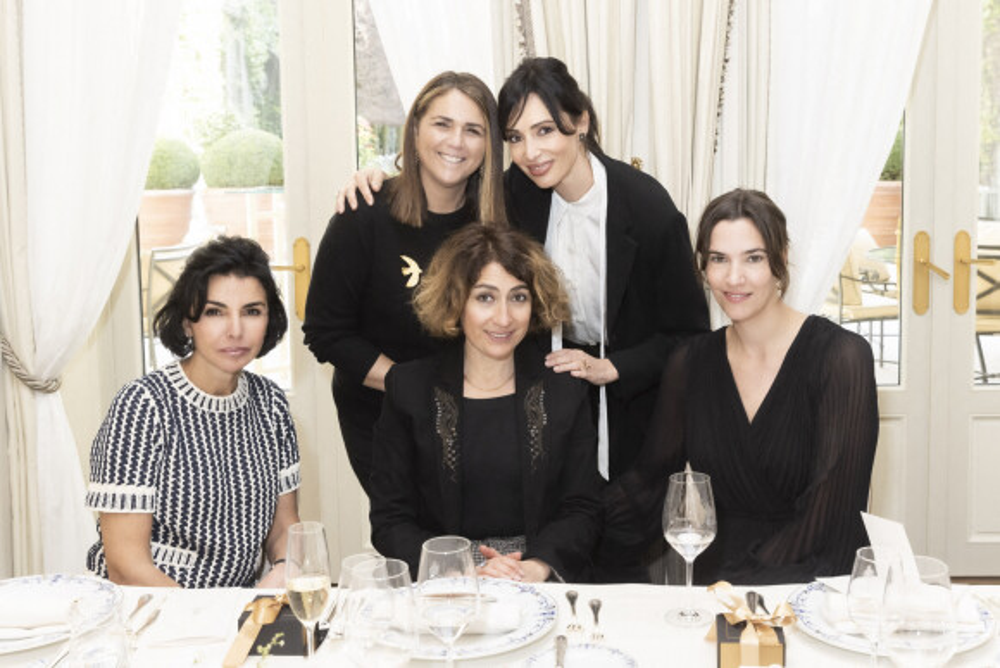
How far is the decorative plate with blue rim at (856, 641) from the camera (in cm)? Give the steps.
Opposite edges: (794, 613), (995, 627)
Actual size across the view ≈ 27.7 cm
Size in the image = √((995 - 794)² + (627 - 613)²) = 201 px
Focal length ≈ 1090 px
Distance = focal length · actual size / size in the image = 1090 · 27.7 / 201 = 150.2 cm
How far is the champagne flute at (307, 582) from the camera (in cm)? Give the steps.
Opposite edges: (308, 521), (308, 657)
Actual size across the view ≈ 17.5 cm
Size in the image = 657 - 521 = 136 px
Distance = focal length · actual size / size in the image = 1090 · 17.5 / 136 = 140.3 cm
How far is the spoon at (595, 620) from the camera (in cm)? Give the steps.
Opposite edges: (595, 598), (597, 642)
Actual size across the view ≈ 6.3 cm
Size in the image = √((597 - 595)² + (642 - 598)²) = 44 px
Distance = focal length · actual size / size in the image = 1090 · 6.3 / 44 = 156.1 cm
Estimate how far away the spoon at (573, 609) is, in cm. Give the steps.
Opposite edges: (572, 589), (574, 634)
Actual size across the view ≈ 6.5 cm
Size in the image = √((574 - 572)² + (634 - 589)²) = 45 px
Distance = focal length · actual size / size in the image = 1090 · 6.5 / 45 = 157.4 cm
